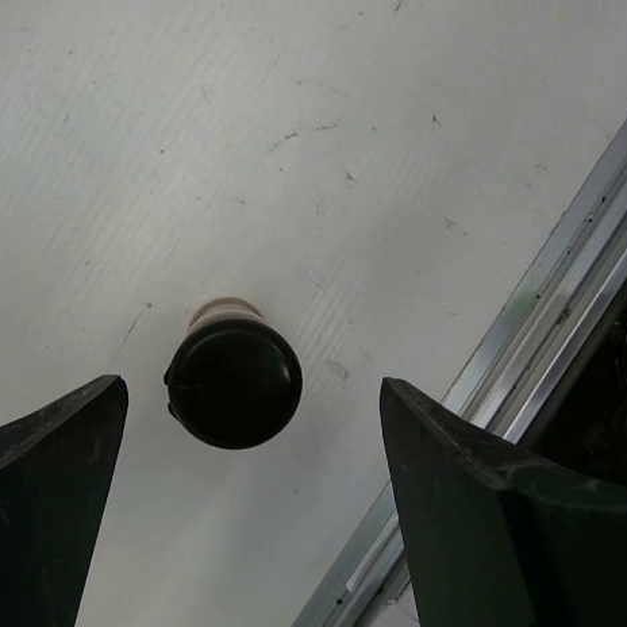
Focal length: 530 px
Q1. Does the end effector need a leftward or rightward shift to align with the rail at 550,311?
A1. right

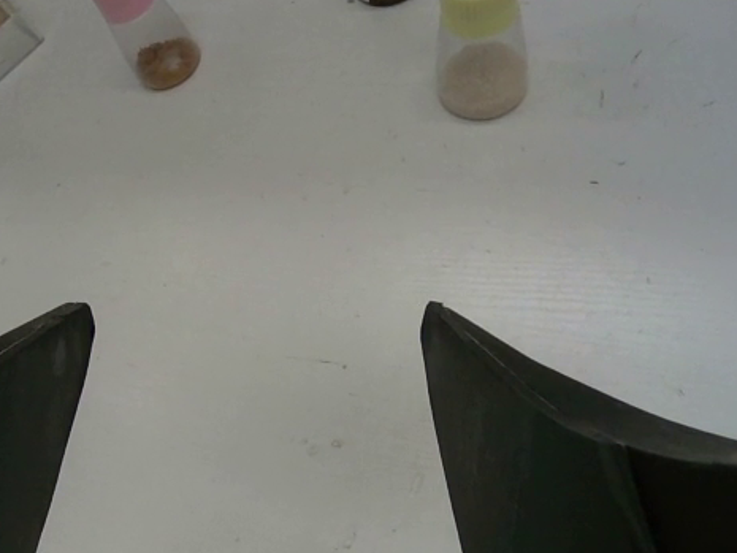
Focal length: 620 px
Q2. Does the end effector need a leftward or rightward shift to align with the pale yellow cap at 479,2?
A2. right

